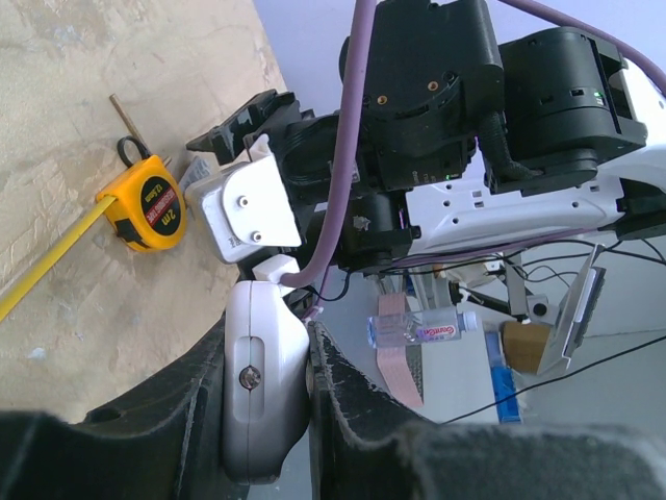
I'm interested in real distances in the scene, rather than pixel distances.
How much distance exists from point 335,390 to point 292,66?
0.659 meters

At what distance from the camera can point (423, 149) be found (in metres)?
0.237

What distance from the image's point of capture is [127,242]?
0.273 metres

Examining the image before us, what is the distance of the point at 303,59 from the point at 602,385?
9.140 feet

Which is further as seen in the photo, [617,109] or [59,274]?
[617,109]

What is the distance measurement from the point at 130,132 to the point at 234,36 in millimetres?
255

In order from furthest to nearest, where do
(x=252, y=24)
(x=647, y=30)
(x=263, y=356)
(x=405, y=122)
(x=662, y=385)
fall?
(x=662, y=385)
(x=647, y=30)
(x=252, y=24)
(x=405, y=122)
(x=263, y=356)

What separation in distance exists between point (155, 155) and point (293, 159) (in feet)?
0.318

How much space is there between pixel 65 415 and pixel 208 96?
0.306m

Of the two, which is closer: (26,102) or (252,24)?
(26,102)

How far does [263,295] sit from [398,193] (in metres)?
0.346

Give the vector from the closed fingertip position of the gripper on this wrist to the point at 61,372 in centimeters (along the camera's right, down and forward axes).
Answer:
(-11.9, 3.7, 7.0)

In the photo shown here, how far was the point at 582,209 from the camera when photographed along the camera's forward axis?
0.432m

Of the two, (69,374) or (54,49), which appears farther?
(54,49)

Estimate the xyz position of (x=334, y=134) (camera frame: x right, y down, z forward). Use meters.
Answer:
(0.000, -0.069, 0.272)

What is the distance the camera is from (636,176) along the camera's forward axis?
1.170ft

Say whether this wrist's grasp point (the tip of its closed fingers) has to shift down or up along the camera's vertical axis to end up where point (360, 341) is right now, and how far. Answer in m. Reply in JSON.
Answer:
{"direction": "down", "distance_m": 0.128}

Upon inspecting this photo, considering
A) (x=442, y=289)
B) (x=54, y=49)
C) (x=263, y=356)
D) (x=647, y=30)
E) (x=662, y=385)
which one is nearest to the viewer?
(x=263, y=356)

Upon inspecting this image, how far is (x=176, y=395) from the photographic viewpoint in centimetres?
8.1

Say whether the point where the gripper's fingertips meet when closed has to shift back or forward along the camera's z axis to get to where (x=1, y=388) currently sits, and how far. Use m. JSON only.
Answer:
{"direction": "forward", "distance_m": 0.040}

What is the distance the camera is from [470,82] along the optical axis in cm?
20.1

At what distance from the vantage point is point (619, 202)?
429 mm

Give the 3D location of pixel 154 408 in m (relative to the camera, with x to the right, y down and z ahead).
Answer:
(-0.030, 0.027, 0.073)

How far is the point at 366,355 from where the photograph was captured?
0.779m

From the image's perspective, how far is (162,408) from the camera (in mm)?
73

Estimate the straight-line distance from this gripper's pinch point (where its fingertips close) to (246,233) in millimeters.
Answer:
80

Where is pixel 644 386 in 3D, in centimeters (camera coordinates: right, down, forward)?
(174.9, 77.1, 263.1)
